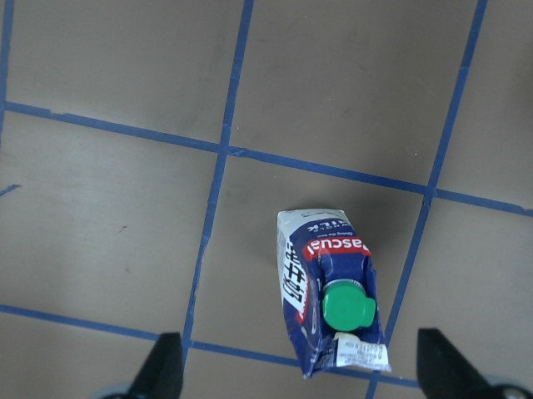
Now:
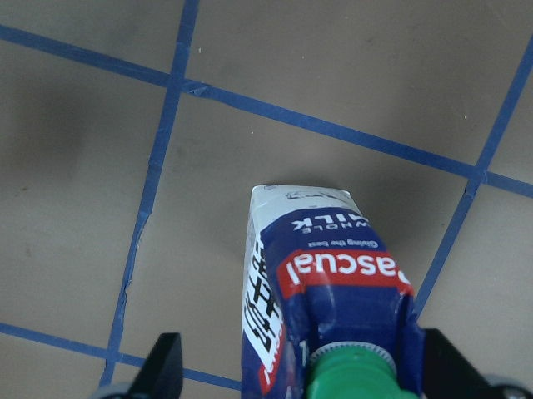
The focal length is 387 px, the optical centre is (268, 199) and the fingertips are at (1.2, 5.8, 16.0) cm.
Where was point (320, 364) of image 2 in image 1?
[327, 289]
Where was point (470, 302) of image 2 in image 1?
[438, 283]
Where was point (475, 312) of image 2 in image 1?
[442, 289]
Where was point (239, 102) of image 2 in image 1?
[265, 158]
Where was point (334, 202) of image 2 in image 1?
[330, 216]
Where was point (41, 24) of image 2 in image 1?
[136, 120]
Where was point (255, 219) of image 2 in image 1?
[284, 231]
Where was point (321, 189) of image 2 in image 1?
[323, 210]
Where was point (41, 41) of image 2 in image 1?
[136, 130]
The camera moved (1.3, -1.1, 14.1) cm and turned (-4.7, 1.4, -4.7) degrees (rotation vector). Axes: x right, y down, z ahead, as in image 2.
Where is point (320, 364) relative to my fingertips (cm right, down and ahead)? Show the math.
Same point in image 1: (327, 289)
Lens distortion: small
Corrected for the turn = (327, 289) rotated by (4.7, -1.4, 4.7) degrees = (310, 260)
Disparity in y = 260 - 364 = -104 px
Pixels from centre = 260 - 199 = 61 px
Depth = (focal length * move down - pixels from centre * move ahead) / disparity = (387 * (-1.1) - 61 * 14.1) / (-104) = (-425.7 - 860.1) / (-104) = -1285.8 / (-104) = 12.4 cm
Right of the camera = (x - centre x) * depth / focal length = (320 - 268) * 12.4 / 387 = 1.7 cm
Down from the camera = (y - centre y) * depth / focal length = (364 - 199) * 12.4 / 387 = 5.3 cm
Offset = (right, down, depth) - fingertips = (1.7, 5.3, 12.4) - (1.2, 5.8, 16.0) = (0.5, -0.5, -3.6) cm
Between the fingers? maybe
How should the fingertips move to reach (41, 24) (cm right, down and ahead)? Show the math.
Same point in image 1: (136, 120)
Lens distortion: small
Corrected for the turn = (136, 120) rotated by (4.7, -1.4, 4.7) degrees = (131, 74)
Disparity in x = 131 - 41 = 90 px
Pixels from centre = 131 - 268 = -137 px
Depth = (focal length * move right - pixels from centre * move ahead) / disparity = (387 * 1.3 - (-137) * 14.1) / 90 = (503.1 - (-1931.7)) / 90 = 2434.8 / 90 = 27.1 cm
Right of the camera = (x - centre x) * depth / focal length = (41 - 268) * 27.1 / 387 = -15.9 cm
Down from the camera = (y - centre y) * depth / focal length = (24 - 199) * 27.1 / 387 = -12.3 cm
Offset = (right, down, depth) - fingertips = (-15.9, -12.3, 27.1) - (1.2, 5.8, 16.0) = (-17.1, -18.1, 11.1) cm
Between the fingers? no
